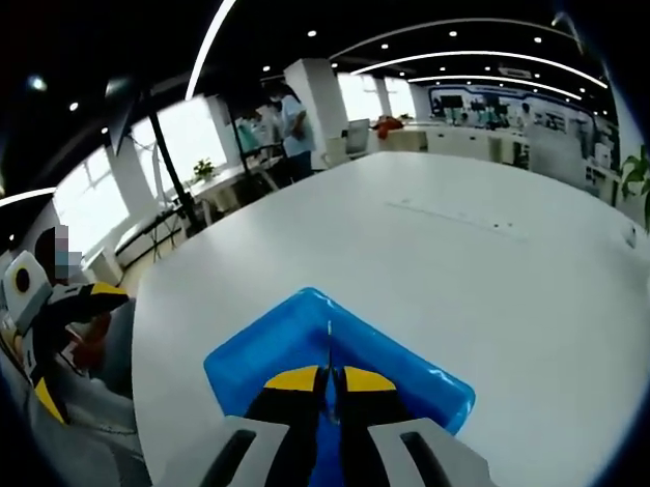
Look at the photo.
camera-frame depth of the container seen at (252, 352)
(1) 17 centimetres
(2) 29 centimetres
1
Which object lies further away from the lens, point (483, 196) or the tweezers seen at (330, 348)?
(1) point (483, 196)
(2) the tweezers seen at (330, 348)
1
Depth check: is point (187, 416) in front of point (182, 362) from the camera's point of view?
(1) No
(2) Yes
2
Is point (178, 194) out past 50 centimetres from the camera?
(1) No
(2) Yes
2
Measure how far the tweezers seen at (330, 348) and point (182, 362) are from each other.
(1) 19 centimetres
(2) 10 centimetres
1
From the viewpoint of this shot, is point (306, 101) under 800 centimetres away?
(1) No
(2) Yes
2
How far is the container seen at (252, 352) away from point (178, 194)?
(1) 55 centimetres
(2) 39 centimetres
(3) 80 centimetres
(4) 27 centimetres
3
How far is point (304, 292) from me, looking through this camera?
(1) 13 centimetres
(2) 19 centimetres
2
